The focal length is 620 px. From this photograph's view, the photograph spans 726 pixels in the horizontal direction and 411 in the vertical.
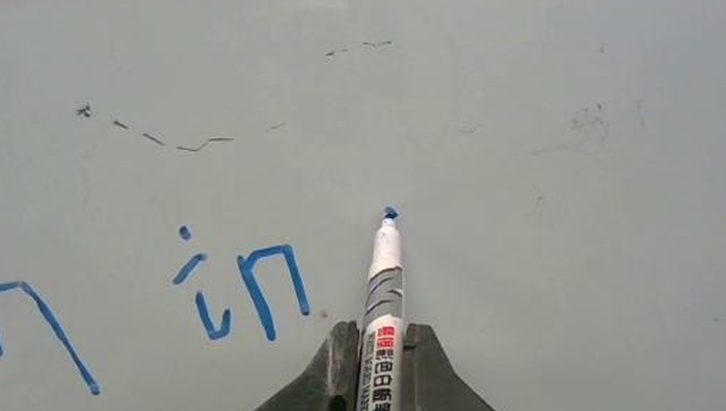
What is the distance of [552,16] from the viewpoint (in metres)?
0.192

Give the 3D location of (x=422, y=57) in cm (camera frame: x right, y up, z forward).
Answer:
(1.9, 4.4, 19.1)

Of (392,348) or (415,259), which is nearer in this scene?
(392,348)

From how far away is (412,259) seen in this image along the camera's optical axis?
204 millimetres

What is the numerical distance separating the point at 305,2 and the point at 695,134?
0.439 ft

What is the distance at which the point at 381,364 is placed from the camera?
0.371ft

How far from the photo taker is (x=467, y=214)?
0.666 feet

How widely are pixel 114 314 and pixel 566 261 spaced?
150mm

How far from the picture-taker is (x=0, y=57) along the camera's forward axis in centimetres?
17.9

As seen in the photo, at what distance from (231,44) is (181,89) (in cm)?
1.9

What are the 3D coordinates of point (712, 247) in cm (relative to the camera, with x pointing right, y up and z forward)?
(12.6, -1.5, 21.1)

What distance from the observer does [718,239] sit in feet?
0.691

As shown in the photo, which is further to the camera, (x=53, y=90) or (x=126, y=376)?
(x=126, y=376)

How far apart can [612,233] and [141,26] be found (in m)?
0.160

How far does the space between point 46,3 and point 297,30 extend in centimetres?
6.6

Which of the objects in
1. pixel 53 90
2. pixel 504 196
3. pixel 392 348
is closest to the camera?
pixel 392 348

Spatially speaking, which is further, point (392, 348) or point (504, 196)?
point (504, 196)

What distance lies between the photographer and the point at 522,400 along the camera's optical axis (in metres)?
0.221

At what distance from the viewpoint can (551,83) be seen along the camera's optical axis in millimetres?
196

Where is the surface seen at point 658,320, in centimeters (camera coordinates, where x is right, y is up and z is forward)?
(10.9, -4.2, 21.5)

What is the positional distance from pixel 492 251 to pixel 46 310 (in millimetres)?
143

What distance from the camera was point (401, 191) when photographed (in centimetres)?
19.9

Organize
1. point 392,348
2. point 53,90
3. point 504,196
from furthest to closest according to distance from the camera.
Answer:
point 504,196 > point 53,90 > point 392,348
